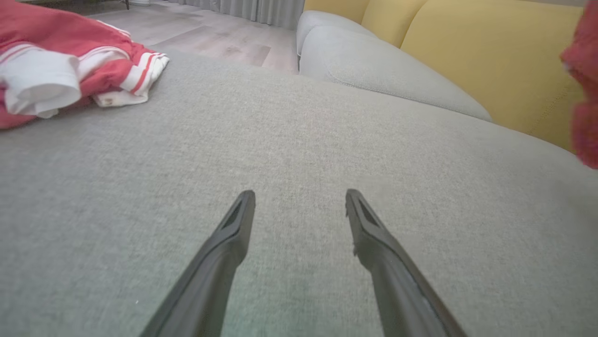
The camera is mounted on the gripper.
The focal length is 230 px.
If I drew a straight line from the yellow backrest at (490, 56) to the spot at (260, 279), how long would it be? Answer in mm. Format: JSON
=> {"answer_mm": 1071}
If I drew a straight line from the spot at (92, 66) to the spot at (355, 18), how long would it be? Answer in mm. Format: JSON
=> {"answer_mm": 2834}
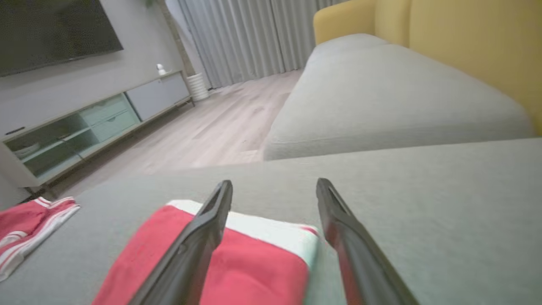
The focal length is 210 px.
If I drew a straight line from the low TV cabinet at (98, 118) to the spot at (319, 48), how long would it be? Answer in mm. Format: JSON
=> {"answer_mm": 2033}
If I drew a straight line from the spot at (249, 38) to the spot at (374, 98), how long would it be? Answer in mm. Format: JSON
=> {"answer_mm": 3434}
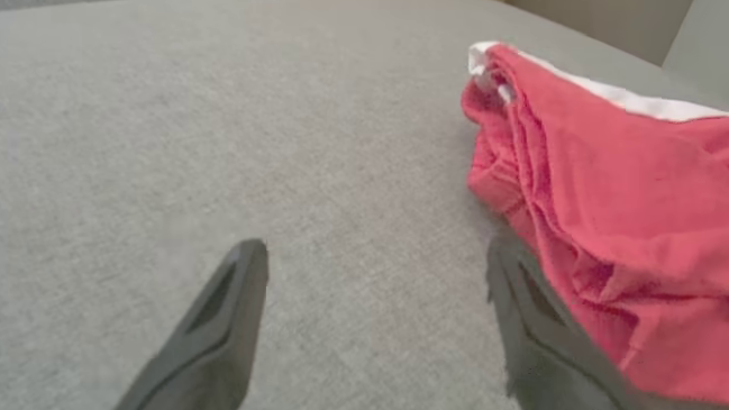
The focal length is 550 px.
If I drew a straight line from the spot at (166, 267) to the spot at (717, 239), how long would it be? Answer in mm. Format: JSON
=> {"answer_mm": 171}
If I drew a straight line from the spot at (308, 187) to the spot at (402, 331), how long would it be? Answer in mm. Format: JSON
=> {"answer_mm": 70}
